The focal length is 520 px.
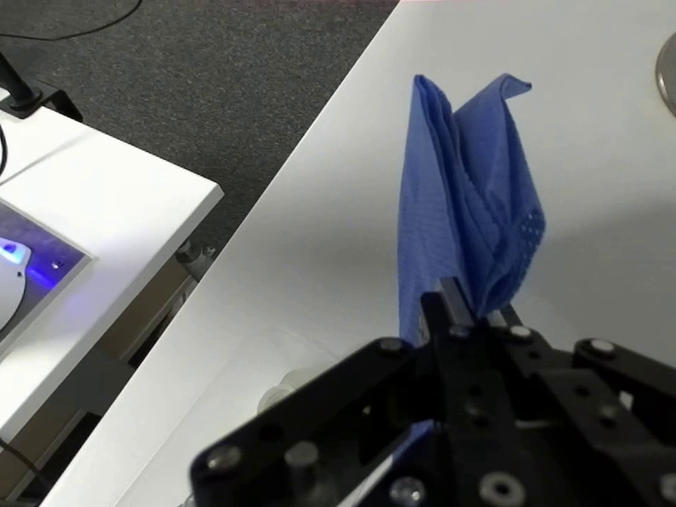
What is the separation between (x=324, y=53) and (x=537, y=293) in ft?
6.213

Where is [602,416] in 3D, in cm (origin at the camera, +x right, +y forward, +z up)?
(4.7, 8.9, -2.9)

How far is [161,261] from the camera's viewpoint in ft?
2.264

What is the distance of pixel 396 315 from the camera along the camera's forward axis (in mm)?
373

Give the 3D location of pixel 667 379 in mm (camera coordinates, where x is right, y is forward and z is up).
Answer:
(71, 106, -27)

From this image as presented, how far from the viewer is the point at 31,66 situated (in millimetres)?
2390

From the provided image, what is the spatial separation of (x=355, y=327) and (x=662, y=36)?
0.423 m

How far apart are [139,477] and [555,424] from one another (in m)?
0.321

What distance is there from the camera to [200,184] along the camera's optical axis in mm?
732

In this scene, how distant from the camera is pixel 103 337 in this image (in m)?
0.707

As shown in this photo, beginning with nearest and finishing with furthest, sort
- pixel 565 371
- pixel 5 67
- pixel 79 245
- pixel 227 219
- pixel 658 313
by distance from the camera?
pixel 565 371 < pixel 658 313 < pixel 79 245 < pixel 5 67 < pixel 227 219

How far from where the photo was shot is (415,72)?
52.2cm

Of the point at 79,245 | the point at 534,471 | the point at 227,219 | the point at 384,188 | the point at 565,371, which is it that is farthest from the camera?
the point at 227,219

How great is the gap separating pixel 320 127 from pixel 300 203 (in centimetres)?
9.2

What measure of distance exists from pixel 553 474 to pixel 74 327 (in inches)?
25.82

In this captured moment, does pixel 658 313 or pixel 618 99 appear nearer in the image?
pixel 658 313

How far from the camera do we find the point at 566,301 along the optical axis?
357 millimetres

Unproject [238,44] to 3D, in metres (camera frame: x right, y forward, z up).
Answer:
(-0.411, 2.195, 0.873)

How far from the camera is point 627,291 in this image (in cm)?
35.5

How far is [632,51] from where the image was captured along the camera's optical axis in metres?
0.485

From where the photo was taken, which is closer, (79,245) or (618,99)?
(618,99)

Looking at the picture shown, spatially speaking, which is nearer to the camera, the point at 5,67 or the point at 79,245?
the point at 79,245

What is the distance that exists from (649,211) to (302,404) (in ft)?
1.269
